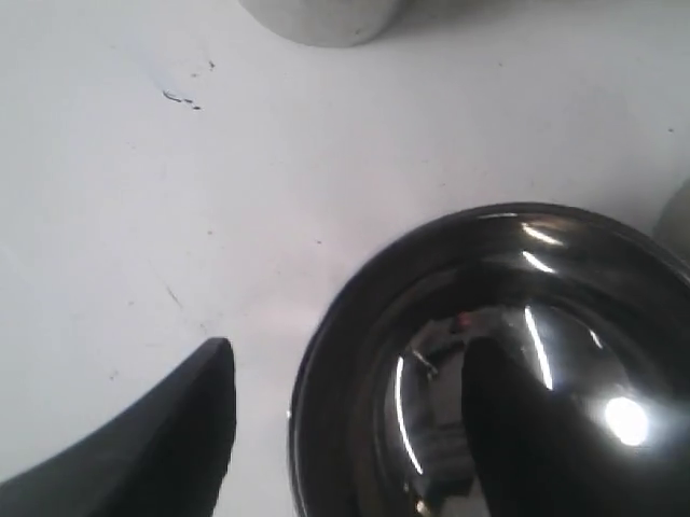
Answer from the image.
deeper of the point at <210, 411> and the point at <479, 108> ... point at <479, 108>
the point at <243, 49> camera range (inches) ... 8
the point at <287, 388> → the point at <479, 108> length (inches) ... 5
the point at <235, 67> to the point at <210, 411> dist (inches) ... 5
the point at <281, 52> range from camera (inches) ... 8
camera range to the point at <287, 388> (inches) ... 7
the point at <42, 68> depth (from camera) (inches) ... 7
